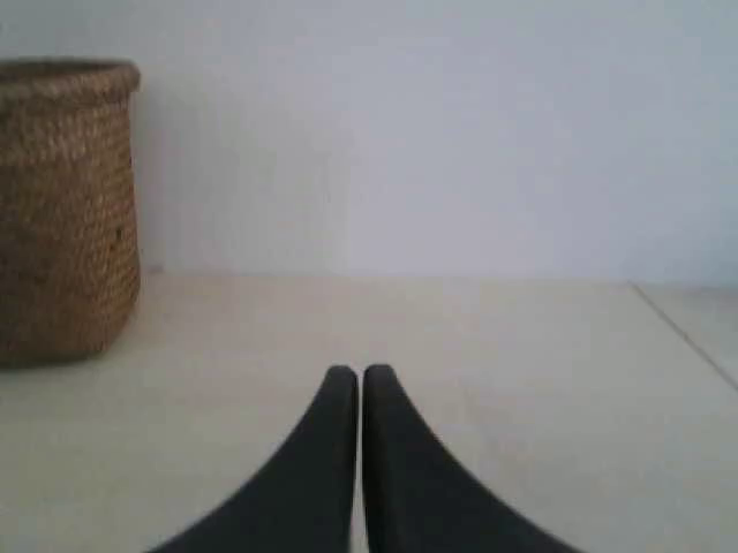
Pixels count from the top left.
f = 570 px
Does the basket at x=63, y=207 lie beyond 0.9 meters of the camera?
no
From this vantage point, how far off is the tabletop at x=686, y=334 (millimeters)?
600 millimeters
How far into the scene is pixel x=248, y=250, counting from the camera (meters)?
0.693 meters
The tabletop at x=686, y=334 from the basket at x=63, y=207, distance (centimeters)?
60.7 centimeters
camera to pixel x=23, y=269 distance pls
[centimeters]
46.2 centimeters
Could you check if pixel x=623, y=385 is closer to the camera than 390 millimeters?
no
